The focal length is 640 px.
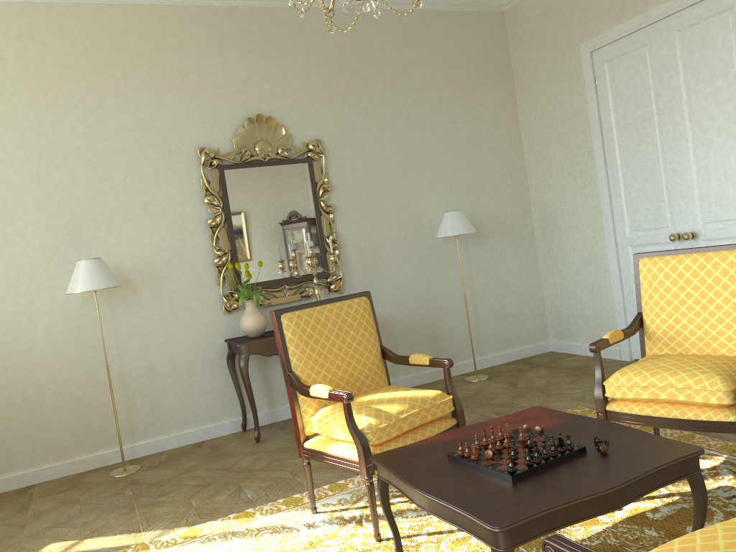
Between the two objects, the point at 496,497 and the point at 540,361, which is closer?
the point at 496,497

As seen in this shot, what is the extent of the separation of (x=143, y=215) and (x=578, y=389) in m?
3.65

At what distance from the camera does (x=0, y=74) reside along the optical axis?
4.60m

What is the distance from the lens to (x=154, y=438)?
498 centimetres

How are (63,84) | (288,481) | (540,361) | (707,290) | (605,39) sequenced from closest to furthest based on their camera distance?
(707,290), (288,481), (63,84), (605,39), (540,361)

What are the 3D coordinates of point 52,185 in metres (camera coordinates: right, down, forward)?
(-2.34, -0.67, 4.72)

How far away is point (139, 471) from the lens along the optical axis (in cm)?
456

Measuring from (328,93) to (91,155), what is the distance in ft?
6.73

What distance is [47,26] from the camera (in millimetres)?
4729

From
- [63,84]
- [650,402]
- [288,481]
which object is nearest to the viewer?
[650,402]

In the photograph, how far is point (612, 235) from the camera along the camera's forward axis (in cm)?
560

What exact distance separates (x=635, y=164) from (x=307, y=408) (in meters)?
3.60

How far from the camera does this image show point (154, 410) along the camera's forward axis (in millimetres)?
4986

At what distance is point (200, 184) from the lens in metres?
5.17

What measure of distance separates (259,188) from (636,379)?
3.40 metres

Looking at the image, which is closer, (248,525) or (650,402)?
(650,402)

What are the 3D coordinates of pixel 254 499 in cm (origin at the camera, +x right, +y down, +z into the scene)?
(-65, 129, 368)

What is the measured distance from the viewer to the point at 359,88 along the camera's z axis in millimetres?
5768

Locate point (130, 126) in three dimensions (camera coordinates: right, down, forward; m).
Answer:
(-1.85, -1.16, 4.96)

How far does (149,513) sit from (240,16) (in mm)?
3908

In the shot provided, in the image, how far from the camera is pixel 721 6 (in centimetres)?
442

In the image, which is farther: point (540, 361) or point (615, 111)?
point (540, 361)

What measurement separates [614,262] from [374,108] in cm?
255
